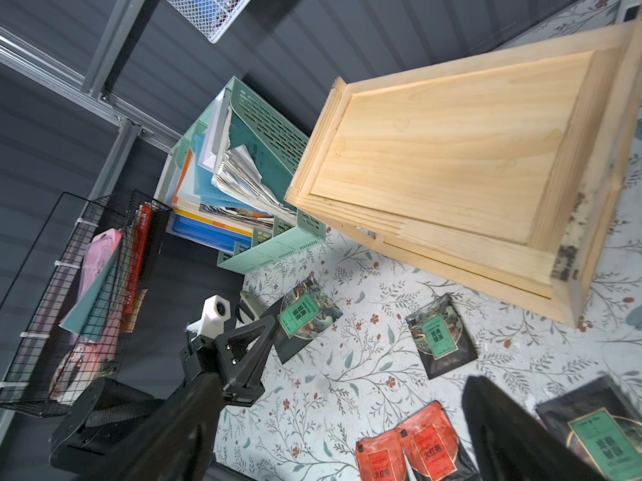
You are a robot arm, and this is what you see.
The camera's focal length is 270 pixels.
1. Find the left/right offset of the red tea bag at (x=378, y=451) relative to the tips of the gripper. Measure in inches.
right by 1.9 in
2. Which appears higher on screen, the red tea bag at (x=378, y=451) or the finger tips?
the finger tips
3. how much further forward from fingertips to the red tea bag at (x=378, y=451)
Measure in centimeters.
16.2 cm
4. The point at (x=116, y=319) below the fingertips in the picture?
no
